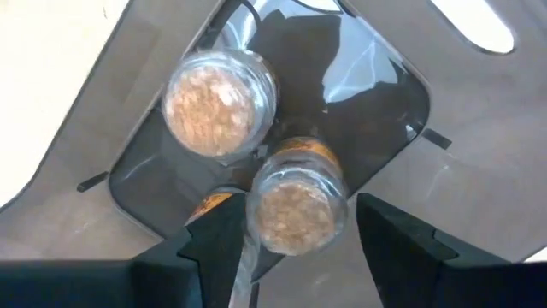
(1) Which object lies further away from the lens, the spot at column 165, row 38 or the jars at column 221, row 101?
Solution: the spot at column 165, row 38
(2) Determine whether the spot at column 307, row 35 is positioned at a distance of less than 6.2 cm from the camera. Return a boolean.
Solution: false
(3) how about the spot at column 113, row 145, is it farther than 40 cm from the camera
Return a boolean.
Solution: false
(4) From where this photo was taken, how far away is the spot at column 133, row 199, in cm?
Solution: roughly 18.1 cm
(5) What's the z-distance of the spot at column 28, row 87 from the camera, in cm?
Solution: roughly 16.2 cm
(6) Less than 9.3 cm between the lens and the spot at column 332, row 102? Return a boolean.
Solution: false
(7) How far back from the lens is the spot at column 51, row 55, in cm?
Solution: roughly 15.4 cm
